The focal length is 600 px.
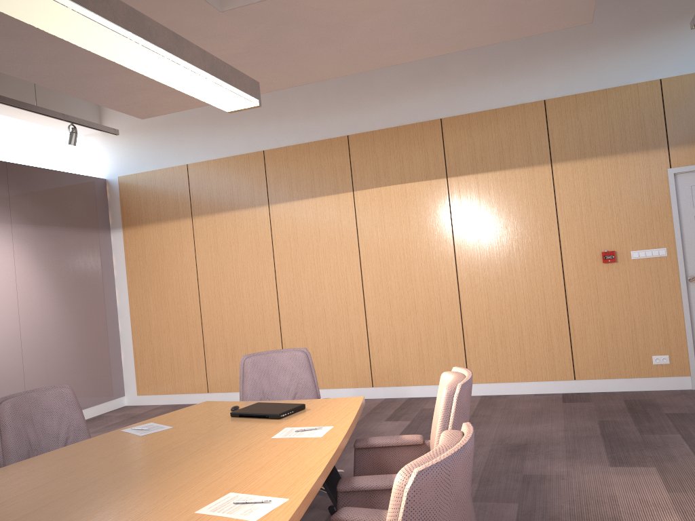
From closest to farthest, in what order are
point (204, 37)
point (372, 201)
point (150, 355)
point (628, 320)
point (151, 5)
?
point (151, 5), point (204, 37), point (628, 320), point (372, 201), point (150, 355)

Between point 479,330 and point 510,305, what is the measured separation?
1.39 feet

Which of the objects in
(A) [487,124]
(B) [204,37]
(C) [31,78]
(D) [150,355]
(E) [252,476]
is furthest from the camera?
(D) [150,355]

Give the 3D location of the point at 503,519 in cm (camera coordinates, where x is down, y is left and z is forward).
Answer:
(142, -85, 330)

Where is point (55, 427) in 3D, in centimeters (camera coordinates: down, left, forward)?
(93, 162, 334)

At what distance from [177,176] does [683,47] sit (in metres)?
5.82

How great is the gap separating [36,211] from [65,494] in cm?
565

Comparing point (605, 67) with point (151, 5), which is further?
point (605, 67)

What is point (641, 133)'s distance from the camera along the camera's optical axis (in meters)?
5.95

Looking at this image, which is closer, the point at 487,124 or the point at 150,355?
the point at 487,124

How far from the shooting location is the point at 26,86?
6.99 metres

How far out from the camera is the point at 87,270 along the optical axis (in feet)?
24.9

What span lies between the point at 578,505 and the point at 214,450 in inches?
84.7

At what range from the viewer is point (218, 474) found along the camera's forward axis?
7.07 ft

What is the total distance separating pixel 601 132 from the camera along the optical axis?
6071 millimetres

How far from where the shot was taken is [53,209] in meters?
7.17

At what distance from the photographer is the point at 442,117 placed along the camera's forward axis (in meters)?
6.60

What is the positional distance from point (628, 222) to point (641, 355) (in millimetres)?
1331

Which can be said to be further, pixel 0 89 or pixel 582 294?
pixel 0 89

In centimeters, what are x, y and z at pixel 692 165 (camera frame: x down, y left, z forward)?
(-92, -333, 581)

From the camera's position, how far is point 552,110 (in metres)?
6.22

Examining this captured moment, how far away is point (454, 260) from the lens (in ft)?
21.5

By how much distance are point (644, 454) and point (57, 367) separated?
20.0 ft
